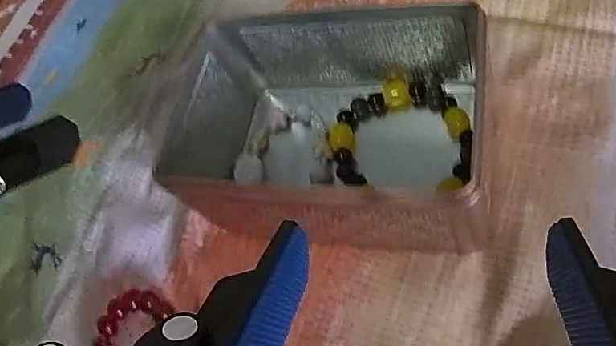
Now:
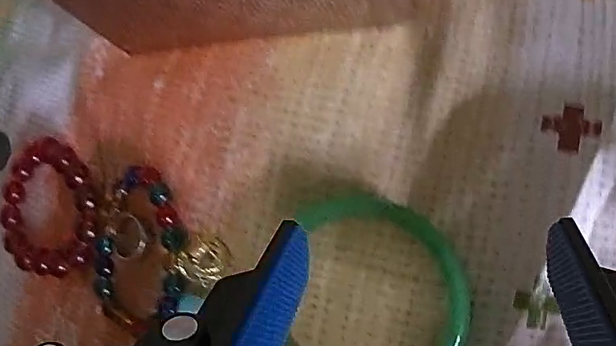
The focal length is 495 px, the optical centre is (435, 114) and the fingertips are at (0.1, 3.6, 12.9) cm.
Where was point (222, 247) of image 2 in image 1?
out of view
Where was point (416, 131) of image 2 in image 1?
[484, 342]
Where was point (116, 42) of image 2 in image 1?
[214, 219]
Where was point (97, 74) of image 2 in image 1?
[197, 243]
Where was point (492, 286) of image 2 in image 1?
out of view
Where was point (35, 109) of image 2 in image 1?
[131, 257]
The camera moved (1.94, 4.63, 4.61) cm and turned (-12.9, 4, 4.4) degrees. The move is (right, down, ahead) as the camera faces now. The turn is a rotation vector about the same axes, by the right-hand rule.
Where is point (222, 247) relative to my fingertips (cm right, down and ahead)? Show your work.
Same point in image 1: out of view, so can't triangulate
Depth: about 16.6 cm
Right of the camera: about -7.9 cm
Down from the camera: about 4.9 cm
From the fingertips = (right, down, depth) - fingertips = (-7.9, 4.9, 16.6) - (0.1, 3.6, 12.9) = (-8.0, 1.3, 3.7) cm
Would closing now pinch that exact spot? no
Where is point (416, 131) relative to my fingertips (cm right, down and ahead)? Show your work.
Same point in image 1: (484, 342)
Lens distortion: too large to triangulate
Depth: about 17.2 cm
Right of the camera = (x - centre x) * depth / focal length = (416 - 435) * 17.2 / 495 = -0.7 cm
Down from the camera = (y - centre y) * depth / focal length = (131 - 114) * 17.2 / 495 = 0.6 cm
From the fingertips = (right, down, depth) - fingertips = (-0.7, 0.6, 17.2) - (0.1, 3.6, 12.9) = (-0.8, -3.0, 4.3) cm
Would closing now pinch that exact spot? no
